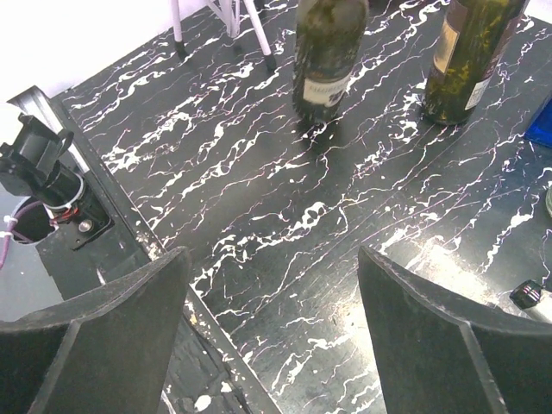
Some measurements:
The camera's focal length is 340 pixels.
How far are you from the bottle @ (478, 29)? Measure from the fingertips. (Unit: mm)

367 millimetres away.

